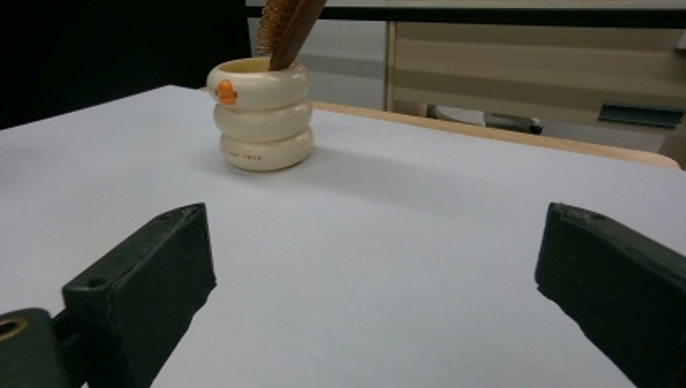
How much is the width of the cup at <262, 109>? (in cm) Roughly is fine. ~10 centimetres.
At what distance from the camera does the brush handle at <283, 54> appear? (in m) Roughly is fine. ~0.32 metres.
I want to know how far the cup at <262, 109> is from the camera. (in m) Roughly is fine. ~0.33 metres.
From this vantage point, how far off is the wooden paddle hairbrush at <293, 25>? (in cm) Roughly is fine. ~30 centimetres.
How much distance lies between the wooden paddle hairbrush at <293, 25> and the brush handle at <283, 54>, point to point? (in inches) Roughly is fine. ~1 inch.
